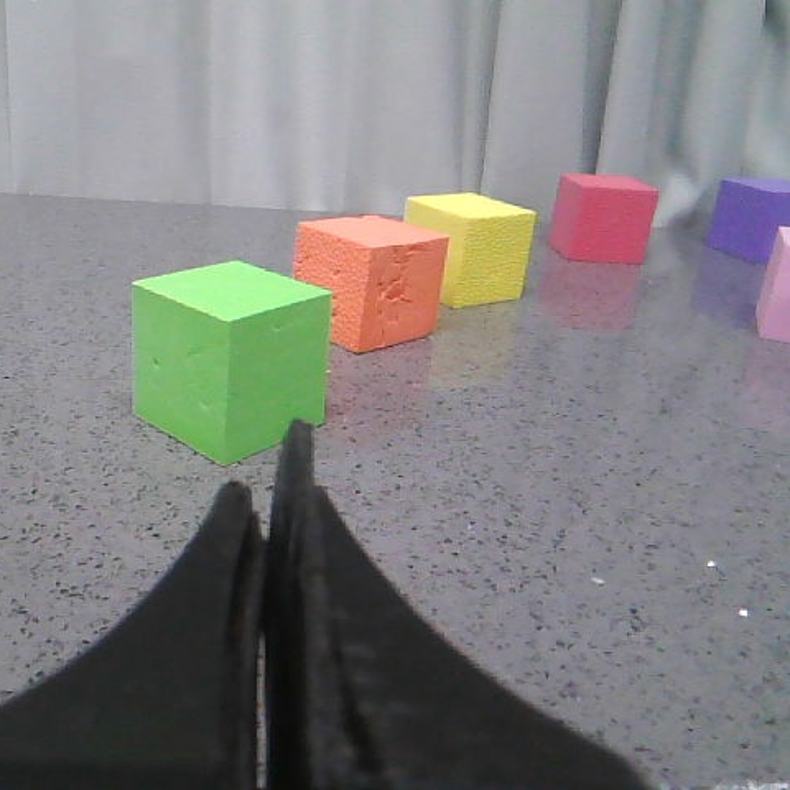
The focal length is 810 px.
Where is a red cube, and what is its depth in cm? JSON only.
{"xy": [603, 213], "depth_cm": 63.3}
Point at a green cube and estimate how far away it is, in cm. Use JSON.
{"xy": [231, 336], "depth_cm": 29.7}
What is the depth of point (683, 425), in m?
0.376
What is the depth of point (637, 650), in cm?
23.5
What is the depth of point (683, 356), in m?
0.462
